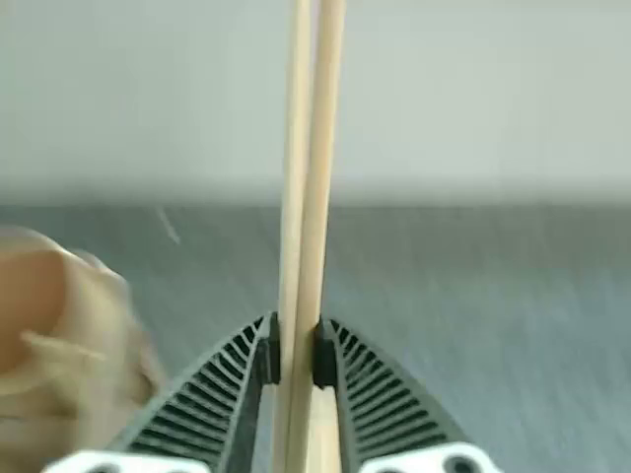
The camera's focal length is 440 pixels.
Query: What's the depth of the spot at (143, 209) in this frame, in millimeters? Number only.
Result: 453
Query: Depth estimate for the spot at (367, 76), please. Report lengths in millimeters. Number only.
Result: 425
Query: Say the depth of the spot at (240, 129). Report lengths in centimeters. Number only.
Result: 46.4
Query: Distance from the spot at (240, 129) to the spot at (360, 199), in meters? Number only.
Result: 0.145
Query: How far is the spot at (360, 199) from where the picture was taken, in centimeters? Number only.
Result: 46.9
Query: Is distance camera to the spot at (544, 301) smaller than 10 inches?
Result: no
